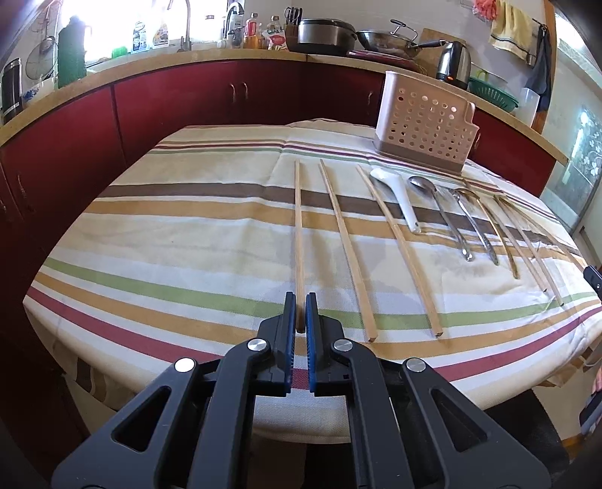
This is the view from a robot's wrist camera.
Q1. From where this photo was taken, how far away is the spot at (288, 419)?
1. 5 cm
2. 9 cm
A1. 2

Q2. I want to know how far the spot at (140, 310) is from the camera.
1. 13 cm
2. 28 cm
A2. 1

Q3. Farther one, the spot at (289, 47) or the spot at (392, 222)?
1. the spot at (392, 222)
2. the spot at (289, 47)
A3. 2

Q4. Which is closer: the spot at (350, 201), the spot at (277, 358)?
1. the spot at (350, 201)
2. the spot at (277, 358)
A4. 2

